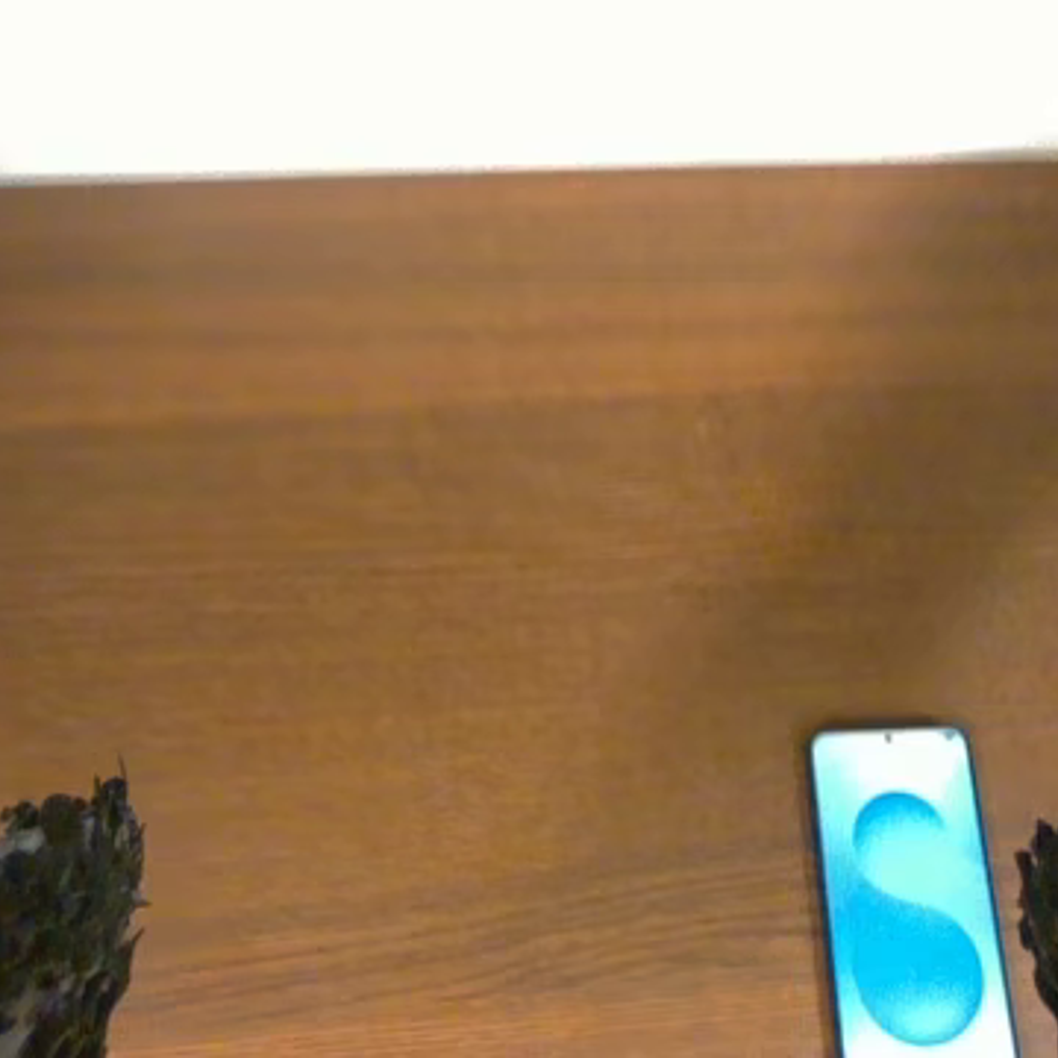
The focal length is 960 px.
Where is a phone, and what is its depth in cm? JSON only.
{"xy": [909, 909], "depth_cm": 41.2}
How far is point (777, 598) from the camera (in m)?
0.46
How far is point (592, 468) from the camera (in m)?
0.48
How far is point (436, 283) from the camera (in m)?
0.51
